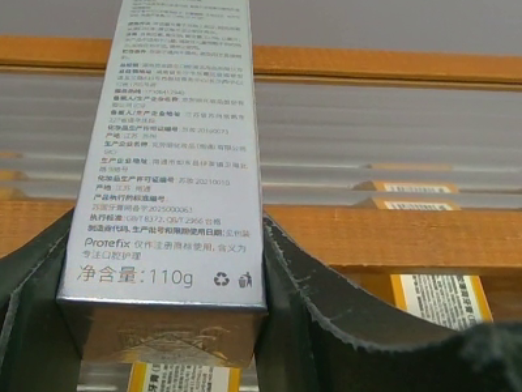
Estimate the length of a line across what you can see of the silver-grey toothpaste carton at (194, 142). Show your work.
Physical size ≈ 4.2 cm
Edges: (90, 139), (257, 145)
Apparent size = √((257 - 90)² + (145 - 139)²) = 167 px
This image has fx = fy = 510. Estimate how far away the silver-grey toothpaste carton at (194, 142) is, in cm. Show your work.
Distance from the camera = focal length × physical size / apparent size = 510 × 4.2 / 167 = 12.8 cm
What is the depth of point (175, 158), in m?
0.126
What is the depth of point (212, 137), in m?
0.131
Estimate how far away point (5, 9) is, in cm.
35.9
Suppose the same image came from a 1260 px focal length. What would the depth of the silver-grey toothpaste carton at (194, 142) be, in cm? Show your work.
Distance from the camera = focal length × physical size / apparent size = 1260 × 4.2 / 167 = 31.7 cm
